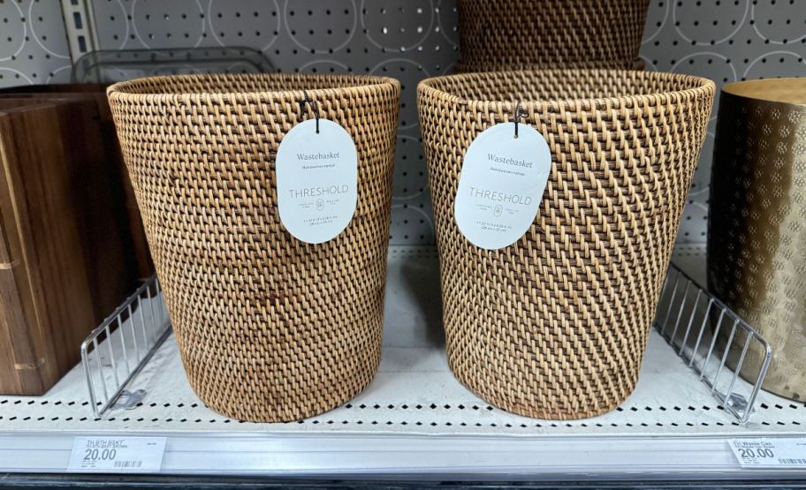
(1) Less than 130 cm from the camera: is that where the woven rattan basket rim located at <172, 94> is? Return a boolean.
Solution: true
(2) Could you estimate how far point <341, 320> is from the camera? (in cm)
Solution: 65.5 cm
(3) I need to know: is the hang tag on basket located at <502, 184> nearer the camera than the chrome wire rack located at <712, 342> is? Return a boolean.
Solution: true
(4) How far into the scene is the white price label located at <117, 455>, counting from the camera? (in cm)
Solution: 62.0 cm
